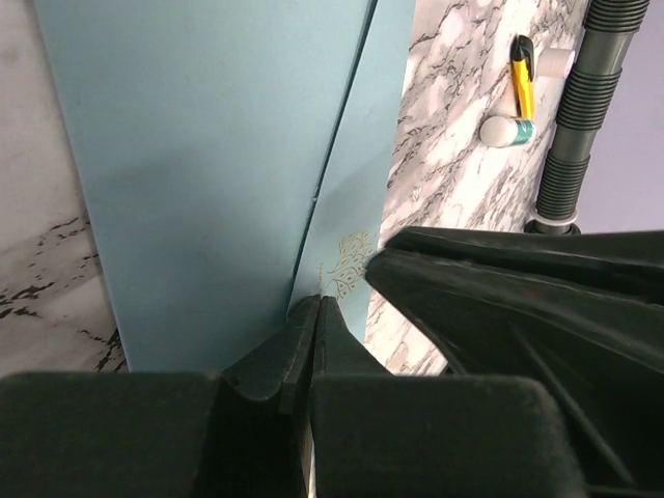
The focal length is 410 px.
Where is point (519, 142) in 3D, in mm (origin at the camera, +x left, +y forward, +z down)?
(-121, 266, -73)

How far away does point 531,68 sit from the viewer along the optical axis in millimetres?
252

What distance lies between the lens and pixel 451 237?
0.106 metres

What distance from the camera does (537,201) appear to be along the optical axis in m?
0.527

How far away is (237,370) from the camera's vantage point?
0.081 m

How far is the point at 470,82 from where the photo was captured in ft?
0.677

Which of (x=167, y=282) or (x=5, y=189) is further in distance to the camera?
(x=167, y=282)

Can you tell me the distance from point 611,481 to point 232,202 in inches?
4.58

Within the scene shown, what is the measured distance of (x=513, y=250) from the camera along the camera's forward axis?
0.099 metres

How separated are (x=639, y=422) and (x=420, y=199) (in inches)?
5.39

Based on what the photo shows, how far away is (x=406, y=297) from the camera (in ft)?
0.343

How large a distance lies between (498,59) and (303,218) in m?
0.174

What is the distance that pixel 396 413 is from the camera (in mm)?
31

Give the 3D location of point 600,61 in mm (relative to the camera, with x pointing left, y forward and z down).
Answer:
(-260, 395, -189)

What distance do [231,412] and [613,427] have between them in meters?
0.099

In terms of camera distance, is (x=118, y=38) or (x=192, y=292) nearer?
(x=118, y=38)

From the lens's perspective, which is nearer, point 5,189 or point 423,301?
point 5,189

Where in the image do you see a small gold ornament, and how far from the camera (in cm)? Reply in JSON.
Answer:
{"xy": [348, 265], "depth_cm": 16.5}
